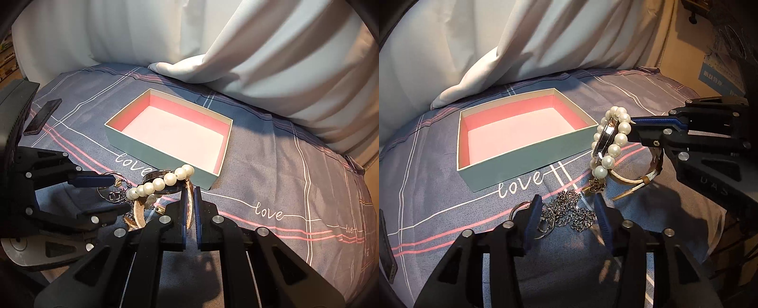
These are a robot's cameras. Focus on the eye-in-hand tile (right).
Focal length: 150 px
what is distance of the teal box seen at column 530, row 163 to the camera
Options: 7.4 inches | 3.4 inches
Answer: 7.4 inches
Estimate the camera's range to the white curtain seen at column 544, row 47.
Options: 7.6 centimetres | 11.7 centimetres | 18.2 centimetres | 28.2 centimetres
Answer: 28.2 centimetres
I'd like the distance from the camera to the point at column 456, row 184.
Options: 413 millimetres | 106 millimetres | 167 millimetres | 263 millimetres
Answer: 167 millimetres
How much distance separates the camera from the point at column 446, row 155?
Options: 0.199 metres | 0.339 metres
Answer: 0.199 metres
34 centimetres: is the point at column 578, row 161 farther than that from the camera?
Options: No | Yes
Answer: No
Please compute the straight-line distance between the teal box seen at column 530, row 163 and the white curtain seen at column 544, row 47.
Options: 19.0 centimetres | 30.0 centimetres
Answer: 30.0 centimetres
